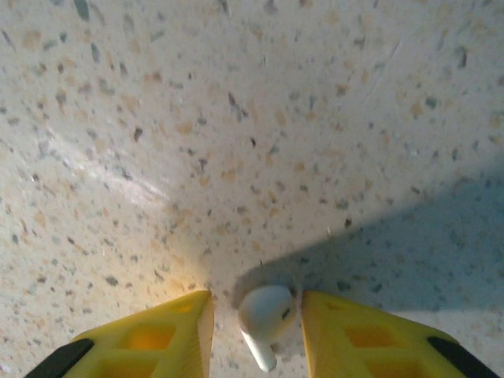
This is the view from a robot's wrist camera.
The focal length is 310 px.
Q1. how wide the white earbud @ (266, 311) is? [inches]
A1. roughly 0.5 inches

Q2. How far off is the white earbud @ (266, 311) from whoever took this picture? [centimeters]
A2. roughly 8.7 centimeters

